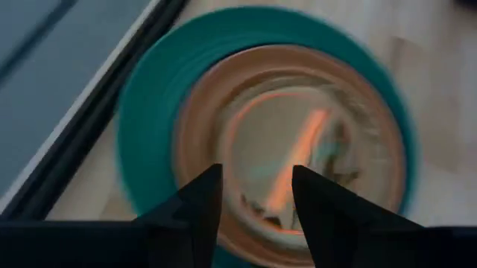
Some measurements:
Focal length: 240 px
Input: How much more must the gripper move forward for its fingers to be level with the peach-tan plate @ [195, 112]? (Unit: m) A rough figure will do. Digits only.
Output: 0.07
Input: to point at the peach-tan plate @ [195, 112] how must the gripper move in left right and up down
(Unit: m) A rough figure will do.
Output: left 0.04 and up 0.01
